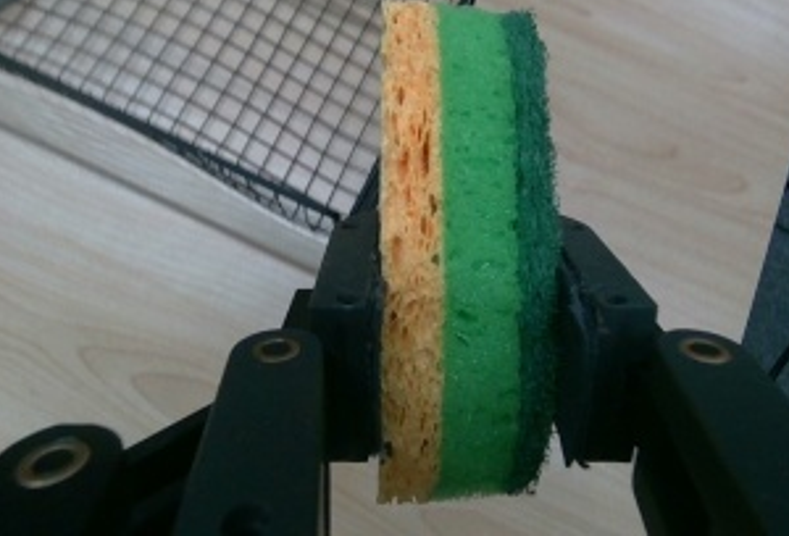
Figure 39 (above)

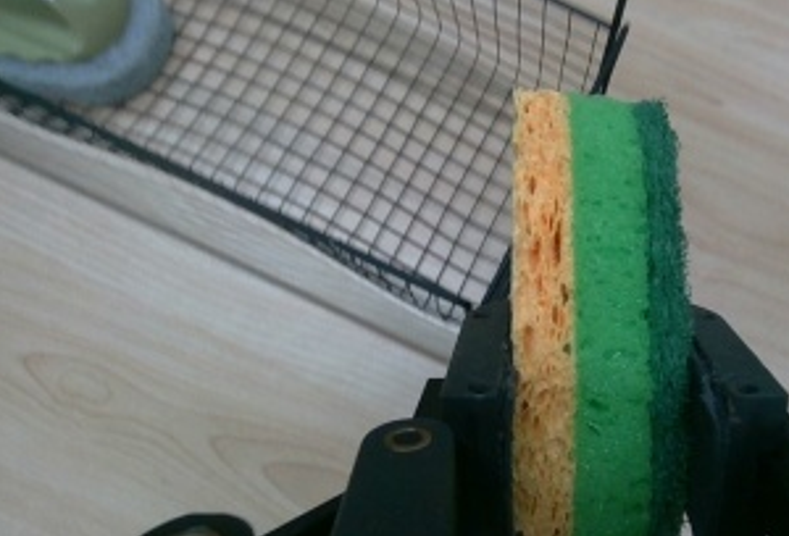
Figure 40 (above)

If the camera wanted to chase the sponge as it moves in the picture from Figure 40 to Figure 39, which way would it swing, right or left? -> left
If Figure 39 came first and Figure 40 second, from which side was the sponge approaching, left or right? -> left
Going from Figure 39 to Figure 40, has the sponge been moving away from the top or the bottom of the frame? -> the top
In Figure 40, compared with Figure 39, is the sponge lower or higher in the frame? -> lower
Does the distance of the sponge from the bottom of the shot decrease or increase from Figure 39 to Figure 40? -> decrease
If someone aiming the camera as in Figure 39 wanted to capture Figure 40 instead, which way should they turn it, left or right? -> left
